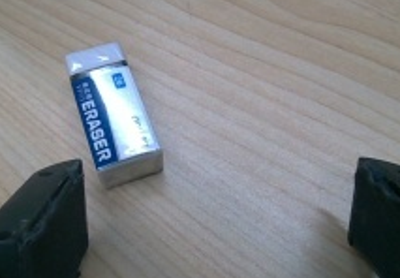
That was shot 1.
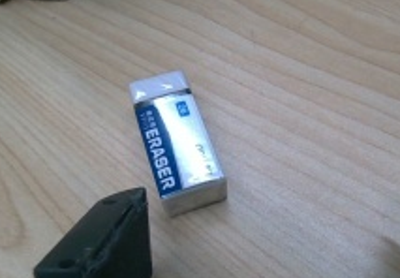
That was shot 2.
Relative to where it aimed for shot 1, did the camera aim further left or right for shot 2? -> Left.
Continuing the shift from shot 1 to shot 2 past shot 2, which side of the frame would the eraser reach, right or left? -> Right.
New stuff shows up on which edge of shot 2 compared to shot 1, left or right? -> Left.
